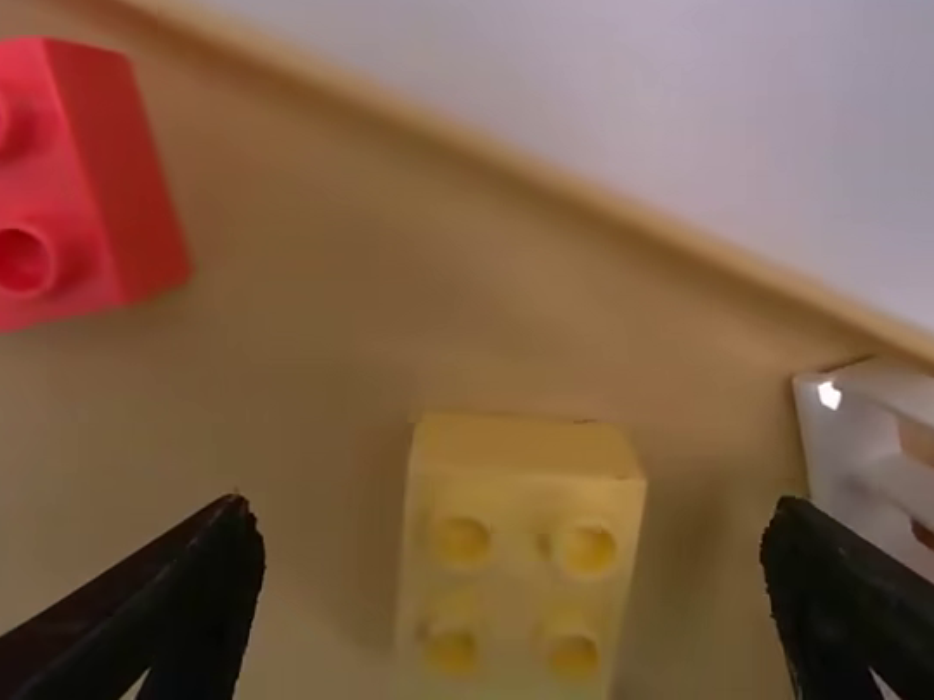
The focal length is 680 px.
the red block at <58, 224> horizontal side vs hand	left
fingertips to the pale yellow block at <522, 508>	0.6cm
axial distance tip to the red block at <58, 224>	0.6cm
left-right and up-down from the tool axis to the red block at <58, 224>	5.4cm left and 4.4cm up
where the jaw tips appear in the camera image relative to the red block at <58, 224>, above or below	below
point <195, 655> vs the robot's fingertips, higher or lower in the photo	lower
